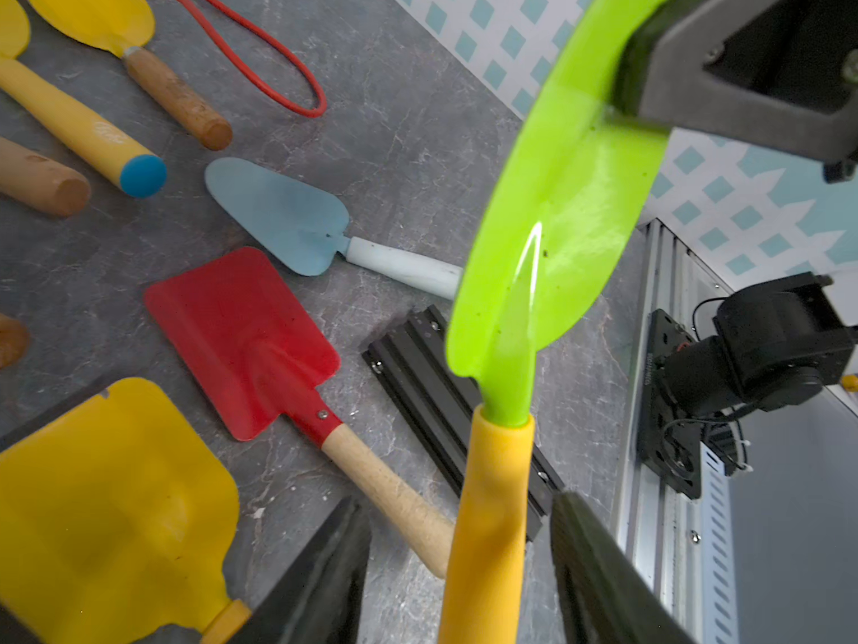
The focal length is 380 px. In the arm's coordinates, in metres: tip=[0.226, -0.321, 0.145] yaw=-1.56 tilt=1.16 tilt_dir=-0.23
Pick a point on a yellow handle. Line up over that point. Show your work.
Yellow handle: pixel (487, 532)
Spot straight below the gripper: (453, 517)
Error right in the picture ≈ 0.008 m
Error up in the picture ≈ -0.003 m
Picture right, in the arm's axes = (cos(yaw), sin(yaw)) = (cos(-1.56), sin(-1.56)) = (0.011, -1.000)
Picture up, in the arm's axes = (-sin(yaw), cos(yaw)) = (1.000, 0.011)
Move = error right × picture right + error up × picture up = 0.008 × (0.011, -1.000) + (-0.003) × (1.000, 0.011) = (-0.003, -0.008) m
Goal = tip + move = (0.226, -0.321) + (-0.003, -0.008) = (0.223, -0.329) m
Length of the move = √((-0.003)² + (-0.008)²) = 0.009 m
Lined up before moving (within 0.02 m)? 0.009 < 0.02, so yes
